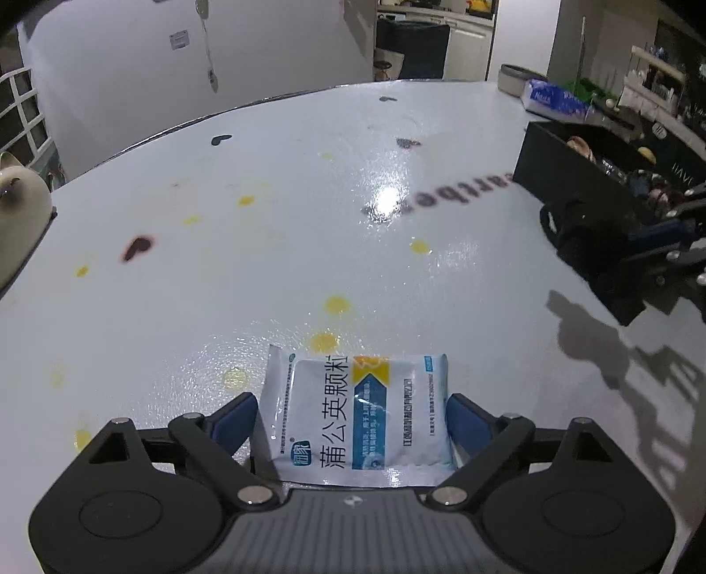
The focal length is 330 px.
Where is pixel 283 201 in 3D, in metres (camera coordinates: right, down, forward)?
(-0.057, -0.099, 0.254)

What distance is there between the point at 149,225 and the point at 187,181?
0.234 ft

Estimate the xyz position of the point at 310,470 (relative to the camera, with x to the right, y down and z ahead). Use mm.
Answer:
(-18, 65, 135)

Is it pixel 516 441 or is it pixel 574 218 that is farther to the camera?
pixel 574 218

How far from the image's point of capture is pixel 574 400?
0.16 metres

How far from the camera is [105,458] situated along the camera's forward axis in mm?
68

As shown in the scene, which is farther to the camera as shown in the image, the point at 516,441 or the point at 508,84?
the point at 508,84

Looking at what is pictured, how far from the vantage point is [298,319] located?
18.8cm

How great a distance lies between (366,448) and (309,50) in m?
1.18

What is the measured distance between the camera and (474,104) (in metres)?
0.43

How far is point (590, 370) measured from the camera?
6.63 inches

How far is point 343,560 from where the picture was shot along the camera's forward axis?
0.04 m

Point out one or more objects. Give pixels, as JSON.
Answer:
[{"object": "strap", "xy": [546, 219]}]

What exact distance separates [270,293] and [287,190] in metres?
0.12

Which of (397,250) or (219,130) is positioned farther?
(219,130)

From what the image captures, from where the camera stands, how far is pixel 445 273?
211 mm

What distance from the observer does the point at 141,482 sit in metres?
0.06

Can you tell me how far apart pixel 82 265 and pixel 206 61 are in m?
0.90
